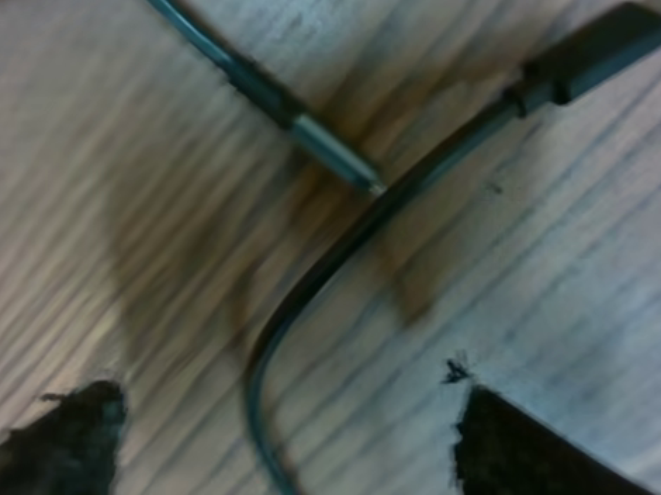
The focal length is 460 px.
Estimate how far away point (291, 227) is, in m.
0.111
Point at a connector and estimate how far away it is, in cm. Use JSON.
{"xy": [627, 33], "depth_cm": 8.6}
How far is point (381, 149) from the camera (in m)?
0.103
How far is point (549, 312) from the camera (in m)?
0.110
